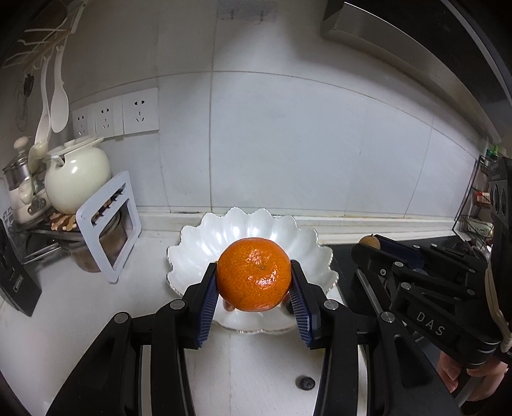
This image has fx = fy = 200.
The real width of the mandarin at <253, 268> is roughly 4.0cm.
Of the white scalloped bowl and the mandarin at <253, 268>, the shallower in depth is the mandarin.
